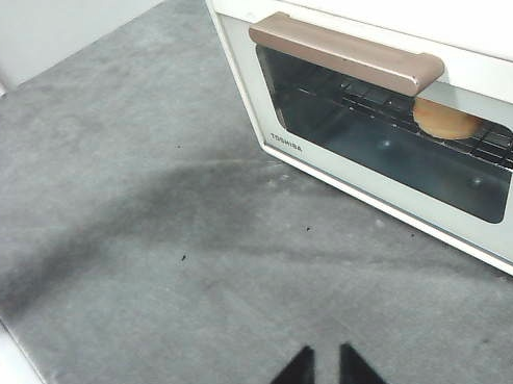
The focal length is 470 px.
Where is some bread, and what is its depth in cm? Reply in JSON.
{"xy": [442, 122], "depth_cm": 32.0}
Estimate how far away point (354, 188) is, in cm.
44.7
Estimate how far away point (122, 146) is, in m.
0.595
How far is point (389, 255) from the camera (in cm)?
42.4
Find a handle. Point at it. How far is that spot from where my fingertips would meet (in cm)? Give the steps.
Where the fingertips would meet: at (328, 360), depth ~ 12.3 cm
Handle: at (391, 68), depth ~ 25.7 cm
Forward = object depth - fingertip depth = 25.7 - 12.3 = 13.4 cm
Right of the fingertips ~ 3.6 cm
Down from the fingertips ~ -12.8 cm
Straight-line distance = sqrt(forward**2 + right**2 + down**2) = sqrt(13.4**2 + 3.6**2 + (-12.8)**2) = 18.9 cm
